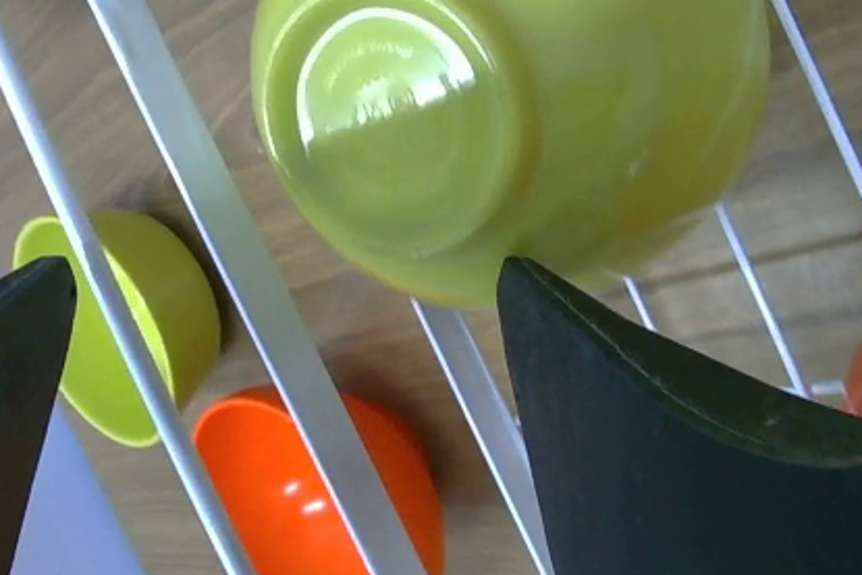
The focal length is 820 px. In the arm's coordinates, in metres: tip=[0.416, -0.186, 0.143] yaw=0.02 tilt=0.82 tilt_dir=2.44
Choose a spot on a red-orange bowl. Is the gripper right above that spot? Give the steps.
Red-orange bowl: pixel (287, 524)
Where the gripper would land: (341, 241)
Error right in the image ≈ -0.088 m
Error up in the image ≈ -0.188 m
Image right, in the arm's axes = (cos(yaw), sin(yaw)) = (cos(0.02), sin(0.02)) = (1.000, 0.020)
Image up, in the arm's axes = (-sin(yaw), cos(yaw)) = (-0.020, 1.000)
Move = error right · image right + error up · image up = -0.088 · (1.000, 0.020) + (-0.188) · (-0.020, 1.000) = (-0.084, -0.190) m
Goal = tip + move = (0.416, -0.186) + (-0.084, -0.190) = (0.332, -0.376) m
Length of the move = √((-0.084)² + (-0.190)²) = 0.208 m
Lined up (within 0.02 m)? 0.208 ≥ 0.02, so no
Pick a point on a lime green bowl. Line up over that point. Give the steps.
Lime green bowl: pixel (169, 291)
Where the gripper would land: (341, 241)
Error right in the image ≈ -0.148 m
Error up in the image ≈ -0.097 m
Image right, in the arm's axes = (cos(yaw), sin(yaw)) = (cos(0.02), sin(0.02)) = (1.000, 0.020)
Image up, in the arm's axes = (-sin(yaw), cos(yaw)) = (-0.020, 1.000)
Move = error right · image right + error up · image up = -0.148 · (1.000, 0.020) + (-0.097) · (-0.020, 1.000) = (-0.146, -0.100) m
Goal = tip + move = (0.416, -0.186) + (-0.146, -0.100) = (0.270, -0.286) m
Length of the move = √((-0.146)² + (-0.100)²) = 0.177 m
Lined up before moving (within 0.02 m)? 0.177 ≥ 0.02, so no
